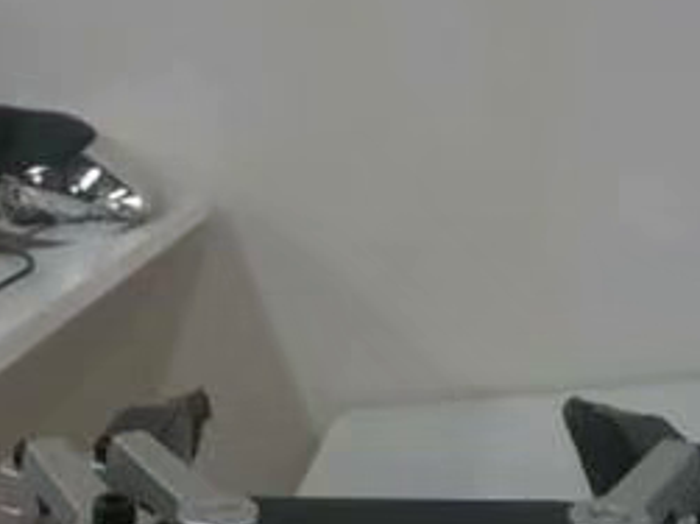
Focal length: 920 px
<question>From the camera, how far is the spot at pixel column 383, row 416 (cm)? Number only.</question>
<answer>79.2</answer>
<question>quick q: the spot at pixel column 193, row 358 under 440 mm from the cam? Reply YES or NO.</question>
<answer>NO</answer>
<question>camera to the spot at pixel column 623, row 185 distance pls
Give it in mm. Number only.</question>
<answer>713</answer>
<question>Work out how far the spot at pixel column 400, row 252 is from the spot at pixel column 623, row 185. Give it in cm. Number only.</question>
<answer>18.8</answer>
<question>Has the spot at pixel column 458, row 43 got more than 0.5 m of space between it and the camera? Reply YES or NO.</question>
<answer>YES</answer>
